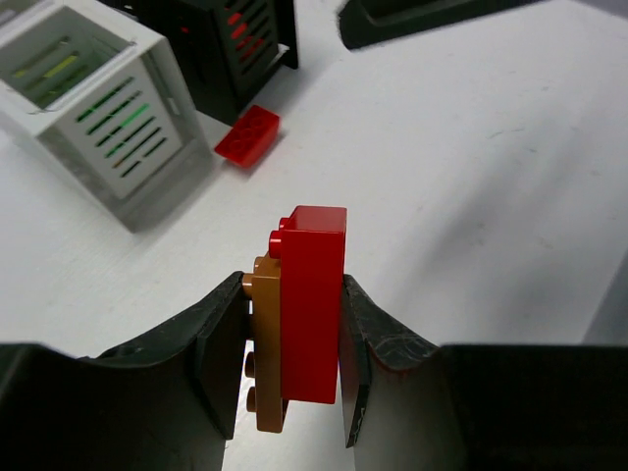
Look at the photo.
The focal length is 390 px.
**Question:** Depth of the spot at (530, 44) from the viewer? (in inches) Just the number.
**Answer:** 17

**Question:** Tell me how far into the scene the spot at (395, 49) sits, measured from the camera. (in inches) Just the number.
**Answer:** 17

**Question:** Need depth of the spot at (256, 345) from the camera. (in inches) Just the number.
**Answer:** 5

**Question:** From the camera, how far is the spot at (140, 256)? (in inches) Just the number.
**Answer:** 13

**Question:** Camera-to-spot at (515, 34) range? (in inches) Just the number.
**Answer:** 17

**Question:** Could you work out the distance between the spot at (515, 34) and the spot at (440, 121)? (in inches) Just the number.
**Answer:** 6

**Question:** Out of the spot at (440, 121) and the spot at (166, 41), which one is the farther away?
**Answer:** spot at (440, 121)

